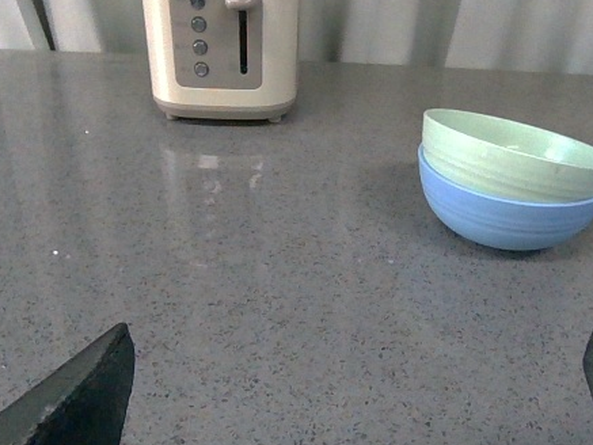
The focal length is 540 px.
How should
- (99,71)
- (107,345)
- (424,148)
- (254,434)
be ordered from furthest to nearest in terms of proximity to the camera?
1. (99,71)
2. (424,148)
3. (254,434)
4. (107,345)

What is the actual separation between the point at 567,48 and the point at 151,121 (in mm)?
602

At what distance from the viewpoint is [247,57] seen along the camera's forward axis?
521 mm

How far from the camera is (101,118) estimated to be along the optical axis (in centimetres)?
57.8

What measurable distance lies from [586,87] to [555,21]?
107 millimetres

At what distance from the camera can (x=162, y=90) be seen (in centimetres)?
54.7

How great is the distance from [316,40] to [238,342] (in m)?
0.600

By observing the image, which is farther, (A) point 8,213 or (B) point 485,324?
(A) point 8,213

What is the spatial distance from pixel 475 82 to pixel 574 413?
22.09 inches

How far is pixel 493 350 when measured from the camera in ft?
0.996

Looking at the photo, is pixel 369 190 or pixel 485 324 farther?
pixel 369 190

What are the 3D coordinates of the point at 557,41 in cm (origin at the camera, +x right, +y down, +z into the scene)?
(37.7, -26.2, 77.8)

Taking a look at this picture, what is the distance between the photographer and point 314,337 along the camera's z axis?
30.8cm

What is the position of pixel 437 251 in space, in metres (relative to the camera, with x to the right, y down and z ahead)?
(0.100, 0.021, 0.384)

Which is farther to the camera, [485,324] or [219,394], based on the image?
[485,324]

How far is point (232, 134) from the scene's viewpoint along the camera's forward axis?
0.552 metres

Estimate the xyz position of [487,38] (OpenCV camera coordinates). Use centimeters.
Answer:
(27.3, -26.2, 77.0)

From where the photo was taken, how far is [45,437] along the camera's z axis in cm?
7.1

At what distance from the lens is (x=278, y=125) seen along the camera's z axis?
577 millimetres

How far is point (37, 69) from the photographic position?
28.22 inches

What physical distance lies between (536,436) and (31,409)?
24.8cm

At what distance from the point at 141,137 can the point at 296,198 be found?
0.191 metres

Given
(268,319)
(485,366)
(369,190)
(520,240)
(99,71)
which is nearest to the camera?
(485,366)
